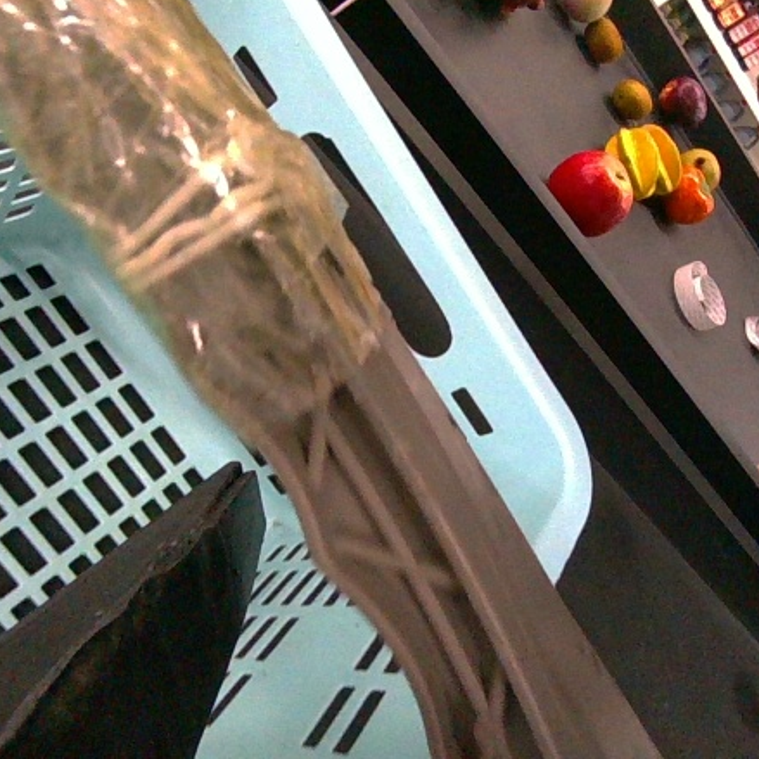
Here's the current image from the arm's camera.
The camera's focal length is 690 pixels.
* **claw tip to the basket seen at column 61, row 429 distance:** 30.2cm.
